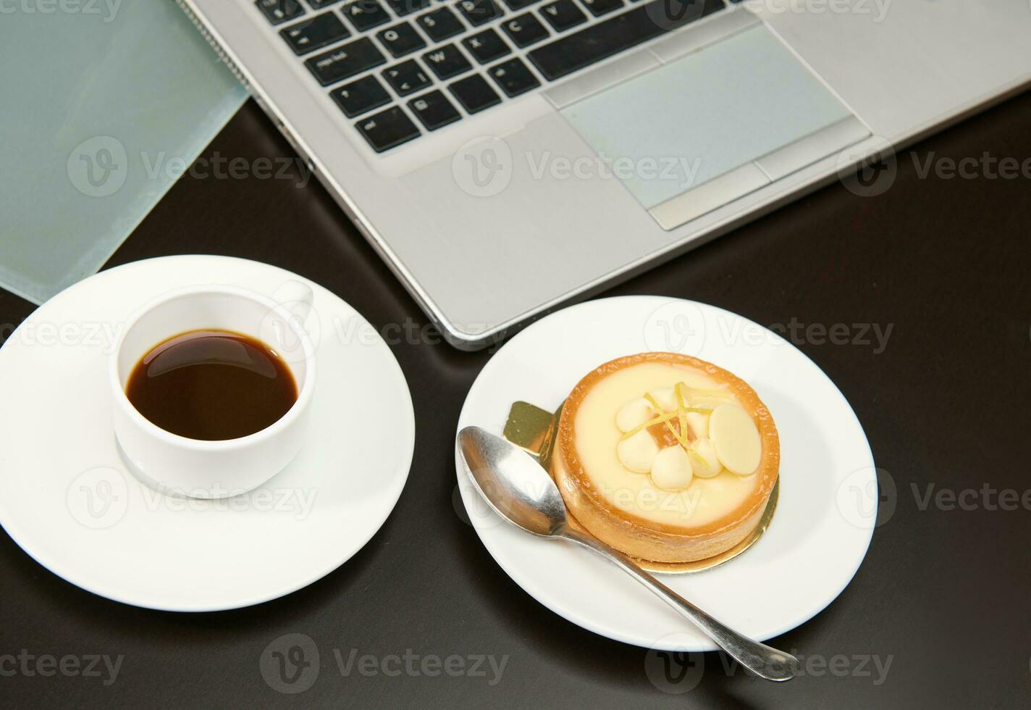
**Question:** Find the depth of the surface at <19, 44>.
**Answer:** 60.3cm.

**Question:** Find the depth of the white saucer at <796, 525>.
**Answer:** 52.5cm.

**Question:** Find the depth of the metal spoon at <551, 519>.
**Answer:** 51.1cm.

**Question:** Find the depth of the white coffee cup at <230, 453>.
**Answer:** 47.9cm.

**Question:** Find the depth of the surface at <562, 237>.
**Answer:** 59.0cm.

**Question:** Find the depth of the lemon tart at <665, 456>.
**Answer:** 50.7cm.

